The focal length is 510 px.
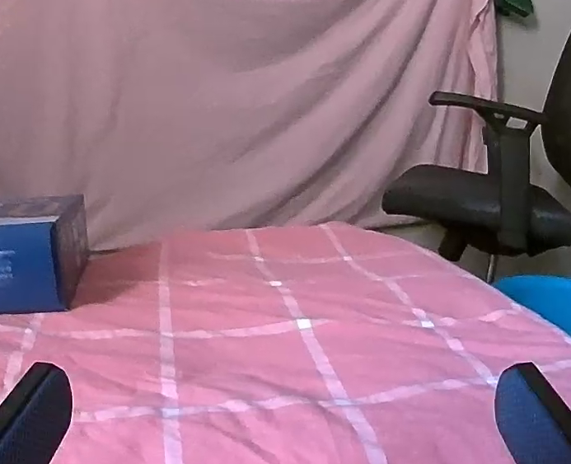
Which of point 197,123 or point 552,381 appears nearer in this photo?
point 552,381

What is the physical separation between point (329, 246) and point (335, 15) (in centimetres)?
95.5

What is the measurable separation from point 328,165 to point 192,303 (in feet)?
3.446

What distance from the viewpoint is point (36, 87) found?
3.884 feet

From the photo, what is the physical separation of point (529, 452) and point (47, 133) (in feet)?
4.463

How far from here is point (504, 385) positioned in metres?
0.104

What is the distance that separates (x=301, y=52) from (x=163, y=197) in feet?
1.813

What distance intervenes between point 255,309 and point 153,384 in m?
0.128

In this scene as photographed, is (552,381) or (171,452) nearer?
(171,452)

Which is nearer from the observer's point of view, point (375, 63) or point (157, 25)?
point (157, 25)

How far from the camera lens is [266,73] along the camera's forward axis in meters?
1.331

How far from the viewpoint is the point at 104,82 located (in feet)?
4.051

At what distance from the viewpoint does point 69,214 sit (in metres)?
0.429

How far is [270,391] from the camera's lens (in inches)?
11.55

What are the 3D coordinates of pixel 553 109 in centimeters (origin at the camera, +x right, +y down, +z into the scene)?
(63.1, -28.5, 104.6)

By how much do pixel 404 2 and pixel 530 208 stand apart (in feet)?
2.620

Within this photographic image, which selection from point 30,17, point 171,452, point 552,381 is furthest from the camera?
point 30,17

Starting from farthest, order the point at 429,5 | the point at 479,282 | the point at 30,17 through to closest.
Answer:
the point at 429,5
the point at 30,17
the point at 479,282

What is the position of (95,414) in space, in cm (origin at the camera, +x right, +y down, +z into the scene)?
(-10.7, 10.4, 25.8)

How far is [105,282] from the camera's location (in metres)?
0.451

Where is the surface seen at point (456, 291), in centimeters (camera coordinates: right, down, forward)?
(16.1, 5.6, 45.6)

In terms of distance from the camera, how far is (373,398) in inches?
11.29

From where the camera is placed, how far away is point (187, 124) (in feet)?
4.320
